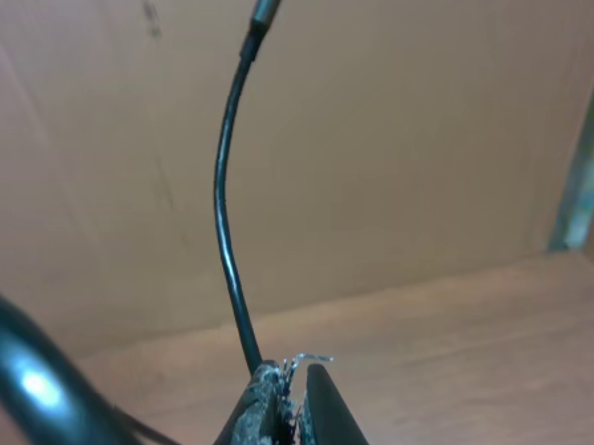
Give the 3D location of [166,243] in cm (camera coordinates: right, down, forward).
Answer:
(-21.4, 3.5, 71.3)

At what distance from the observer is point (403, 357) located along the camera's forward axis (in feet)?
2.294

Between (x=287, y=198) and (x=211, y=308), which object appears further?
(x=211, y=308)

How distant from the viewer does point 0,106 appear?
558 mm

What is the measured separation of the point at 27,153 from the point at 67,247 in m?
0.164

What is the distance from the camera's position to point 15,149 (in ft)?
1.939

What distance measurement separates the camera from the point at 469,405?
0.617m

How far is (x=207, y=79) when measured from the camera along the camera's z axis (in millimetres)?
576

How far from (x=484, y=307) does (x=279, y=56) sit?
21.44 inches

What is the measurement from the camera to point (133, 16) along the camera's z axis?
522 millimetres

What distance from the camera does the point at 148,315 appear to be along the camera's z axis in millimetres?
791

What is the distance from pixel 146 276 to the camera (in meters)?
0.743

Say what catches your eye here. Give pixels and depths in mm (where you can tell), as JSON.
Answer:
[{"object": "brown cardboard wall", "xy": [439, 122], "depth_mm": 658}, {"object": "single cable", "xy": [221, 189]}, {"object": "plug", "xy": [266, 5]}]

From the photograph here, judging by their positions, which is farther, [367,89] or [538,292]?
[538,292]

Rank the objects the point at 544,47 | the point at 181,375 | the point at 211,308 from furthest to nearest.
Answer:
the point at 211,308 > the point at 181,375 > the point at 544,47

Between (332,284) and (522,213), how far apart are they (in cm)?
37.5

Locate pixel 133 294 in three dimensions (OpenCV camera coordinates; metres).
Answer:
(-0.288, 0.127, 0.761)

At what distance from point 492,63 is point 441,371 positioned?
46.9cm
